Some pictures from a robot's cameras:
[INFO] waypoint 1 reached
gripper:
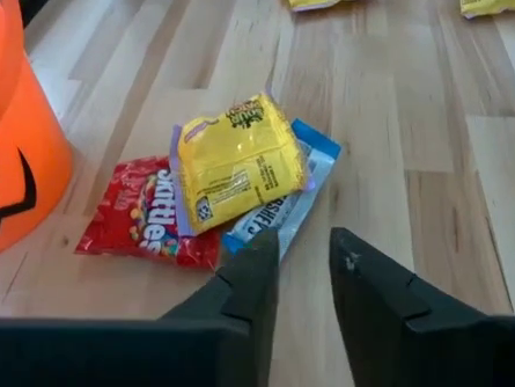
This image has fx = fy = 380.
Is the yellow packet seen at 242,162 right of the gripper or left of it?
I'm going with left.
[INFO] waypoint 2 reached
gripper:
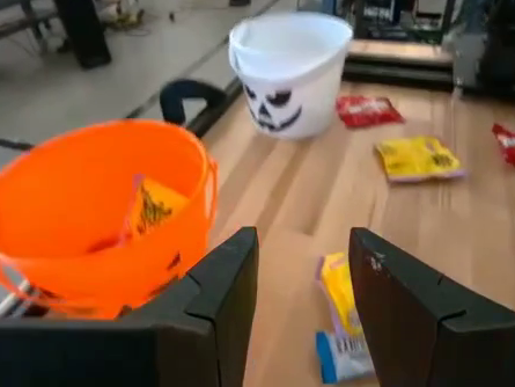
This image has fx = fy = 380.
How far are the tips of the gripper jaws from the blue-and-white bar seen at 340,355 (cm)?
Around 17.1 cm to the blue-and-white bar seen at 340,355.
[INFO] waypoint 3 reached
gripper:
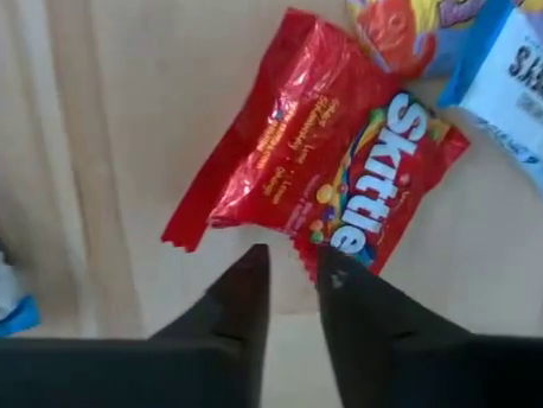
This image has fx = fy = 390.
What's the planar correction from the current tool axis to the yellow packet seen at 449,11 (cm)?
I'd say 4.3 cm right and 6.8 cm up.
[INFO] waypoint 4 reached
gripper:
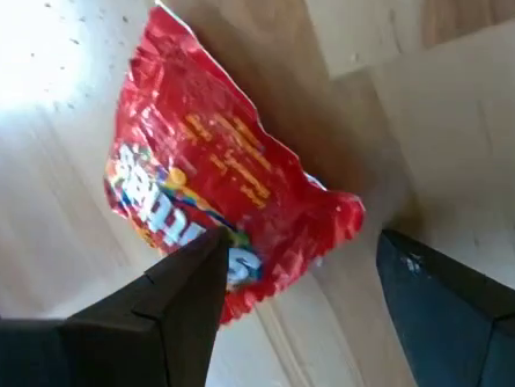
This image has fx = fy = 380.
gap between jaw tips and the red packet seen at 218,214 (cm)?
2.8 cm in a straight line.
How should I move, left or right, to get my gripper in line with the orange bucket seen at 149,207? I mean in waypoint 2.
For the orange bucket seen at 149,207, it's left.
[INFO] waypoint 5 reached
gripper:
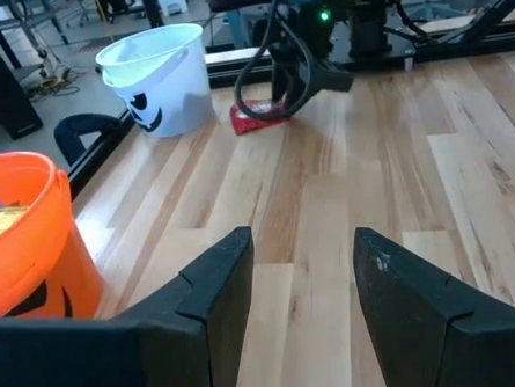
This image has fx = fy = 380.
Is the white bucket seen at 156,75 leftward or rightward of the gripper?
left
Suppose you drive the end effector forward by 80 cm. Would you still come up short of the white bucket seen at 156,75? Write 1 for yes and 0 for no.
0
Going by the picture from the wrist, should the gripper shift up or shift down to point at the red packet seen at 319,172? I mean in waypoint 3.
Move up in the image.
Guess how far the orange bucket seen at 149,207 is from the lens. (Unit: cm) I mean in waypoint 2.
The camera is 31.0 cm from the orange bucket seen at 149,207.
